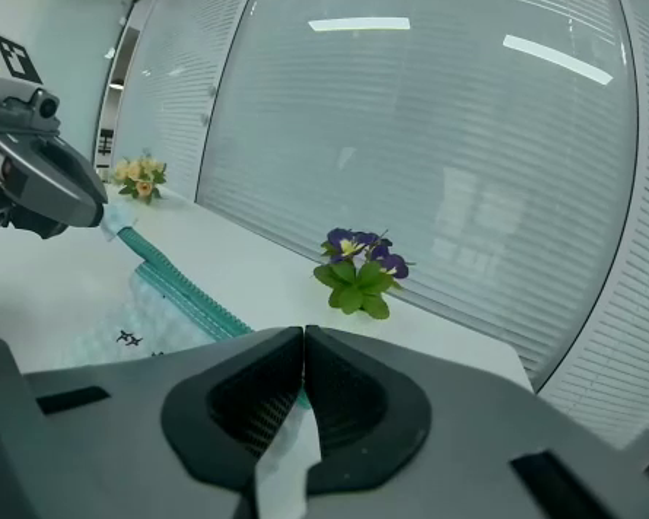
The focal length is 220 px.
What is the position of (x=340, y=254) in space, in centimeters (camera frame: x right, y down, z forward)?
(1.7, -0.5, 23.5)

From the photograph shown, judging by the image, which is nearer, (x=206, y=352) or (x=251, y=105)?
(x=206, y=352)

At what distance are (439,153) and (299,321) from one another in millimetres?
383

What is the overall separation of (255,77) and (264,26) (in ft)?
0.575

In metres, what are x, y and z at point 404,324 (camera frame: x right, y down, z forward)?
(0.133, 0.110, 0.361)

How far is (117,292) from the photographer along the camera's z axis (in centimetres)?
21.1

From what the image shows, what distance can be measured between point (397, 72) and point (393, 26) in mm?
119

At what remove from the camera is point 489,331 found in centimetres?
40.2

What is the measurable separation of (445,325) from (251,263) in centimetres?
37.9

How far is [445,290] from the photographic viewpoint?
16.71 inches

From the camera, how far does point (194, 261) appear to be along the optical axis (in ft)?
1.123

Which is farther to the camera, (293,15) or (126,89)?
(126,89)

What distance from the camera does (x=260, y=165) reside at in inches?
20.45

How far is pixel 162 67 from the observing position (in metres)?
0.603

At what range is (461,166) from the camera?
354 millimetres

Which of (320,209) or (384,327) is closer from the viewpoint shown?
(384,327)

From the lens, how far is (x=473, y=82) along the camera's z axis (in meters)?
0.294
